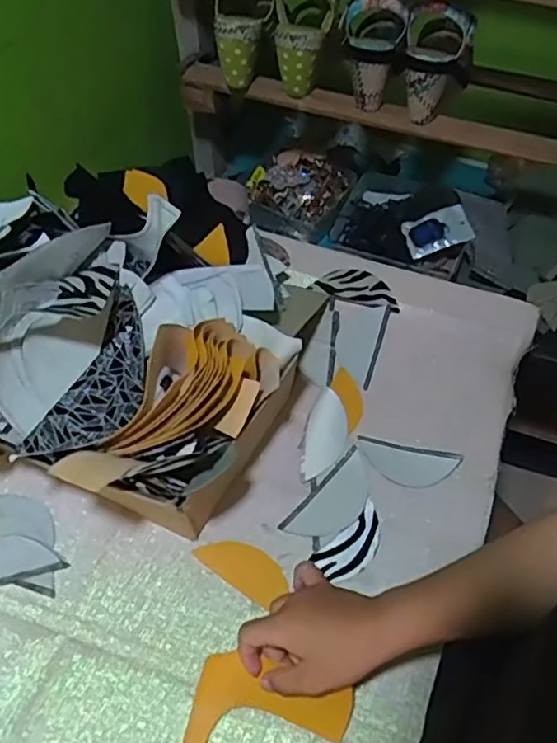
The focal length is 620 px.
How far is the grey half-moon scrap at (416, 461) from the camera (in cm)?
63.8
